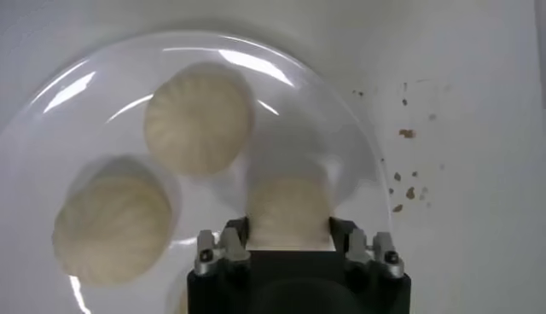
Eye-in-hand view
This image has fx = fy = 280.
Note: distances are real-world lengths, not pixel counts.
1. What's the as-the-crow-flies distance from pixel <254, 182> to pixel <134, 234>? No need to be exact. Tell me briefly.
Estimated: 10 centimetres.
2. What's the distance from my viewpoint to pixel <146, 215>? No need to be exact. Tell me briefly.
The camera is 20 centimetres from pixel <146, 215>.
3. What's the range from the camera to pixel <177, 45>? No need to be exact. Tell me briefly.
22 centimetres or so.
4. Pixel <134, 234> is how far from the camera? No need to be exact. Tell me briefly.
About 20 centimetres.
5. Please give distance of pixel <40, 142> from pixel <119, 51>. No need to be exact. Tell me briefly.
I'd say 9 centimetres.
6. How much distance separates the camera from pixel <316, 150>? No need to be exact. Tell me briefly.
It's 24 centimetres away.
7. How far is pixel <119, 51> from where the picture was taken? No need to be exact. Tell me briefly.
I'd say 21 centimetres.
